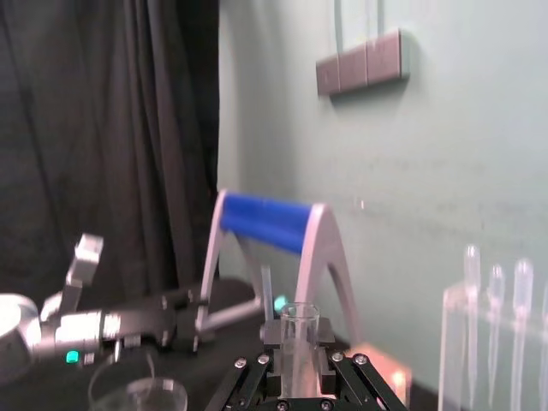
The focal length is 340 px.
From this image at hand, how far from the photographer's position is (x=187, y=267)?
1.029m

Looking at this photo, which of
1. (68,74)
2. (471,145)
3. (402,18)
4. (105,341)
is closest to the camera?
(105,341)

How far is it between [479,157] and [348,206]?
36.2 centimetres

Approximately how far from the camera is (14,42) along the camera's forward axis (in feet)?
3.339

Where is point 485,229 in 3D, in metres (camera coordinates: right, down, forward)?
(0.393, 0.036, 0.634)

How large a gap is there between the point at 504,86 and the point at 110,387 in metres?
0.816

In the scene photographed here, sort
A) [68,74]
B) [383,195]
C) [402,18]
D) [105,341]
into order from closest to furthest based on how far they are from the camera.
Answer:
1. [105,341]
2. [402,18]
3. [383,195]
4. [68,74]

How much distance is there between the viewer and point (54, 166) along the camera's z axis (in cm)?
111.2

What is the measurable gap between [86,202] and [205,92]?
1.884 ft

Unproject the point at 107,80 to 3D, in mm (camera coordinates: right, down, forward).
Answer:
(-574, -443, 1131)

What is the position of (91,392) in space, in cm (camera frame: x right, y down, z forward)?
(-28.8, 28.1, 51.6)

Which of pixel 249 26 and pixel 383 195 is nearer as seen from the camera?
pixel 383 195

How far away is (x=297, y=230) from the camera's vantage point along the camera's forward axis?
1.569 ft

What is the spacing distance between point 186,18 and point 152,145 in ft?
1.471

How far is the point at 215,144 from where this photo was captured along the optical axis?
1.264m

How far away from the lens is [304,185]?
1.065 meters

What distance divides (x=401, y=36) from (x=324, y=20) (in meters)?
0.280

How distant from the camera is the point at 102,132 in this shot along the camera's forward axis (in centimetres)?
115.5

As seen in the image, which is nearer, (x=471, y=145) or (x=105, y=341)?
(x=105, y=341)

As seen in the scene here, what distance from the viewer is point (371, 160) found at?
82.9 cm

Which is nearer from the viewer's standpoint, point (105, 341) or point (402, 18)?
point (105, 341)

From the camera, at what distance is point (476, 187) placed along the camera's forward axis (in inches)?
25.00

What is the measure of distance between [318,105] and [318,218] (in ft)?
1.974
